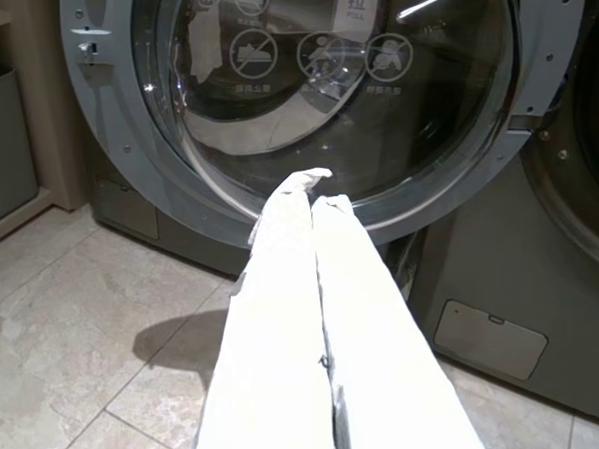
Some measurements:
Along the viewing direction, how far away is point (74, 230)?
1.222 m.
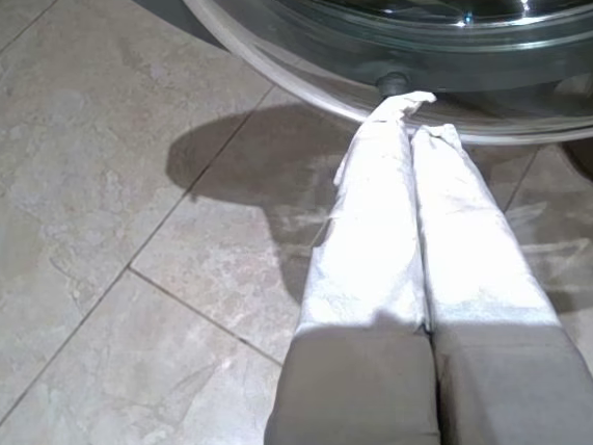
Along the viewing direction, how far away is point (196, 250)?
0.786 m.
